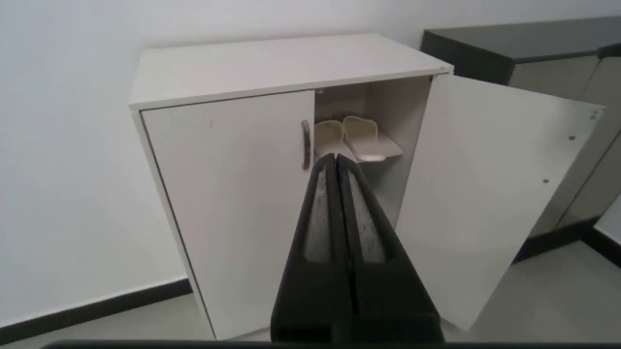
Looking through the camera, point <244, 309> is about 25.5 in away.
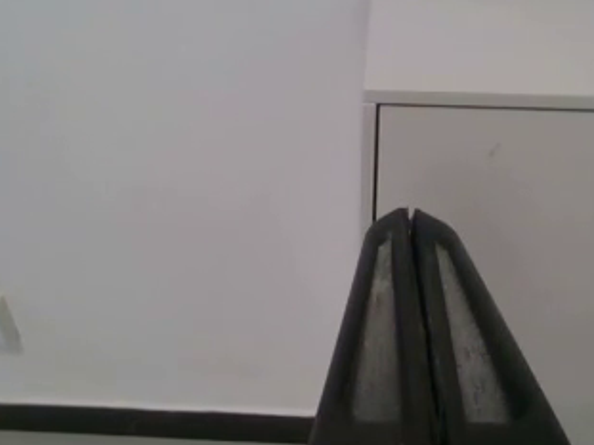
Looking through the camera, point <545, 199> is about 16.2 in away.
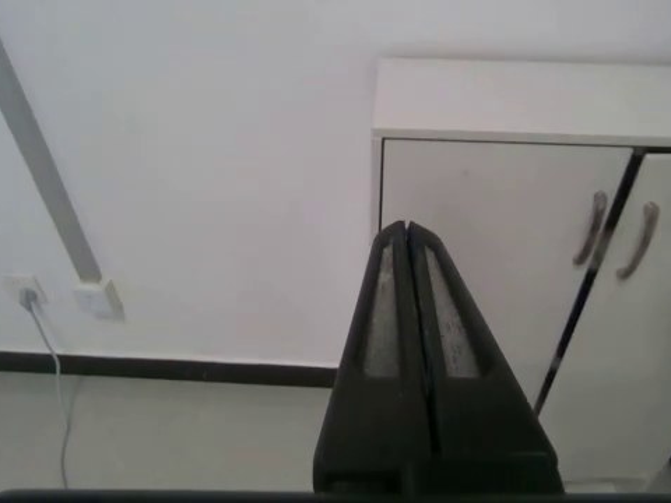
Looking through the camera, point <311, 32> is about 22.9 in away.
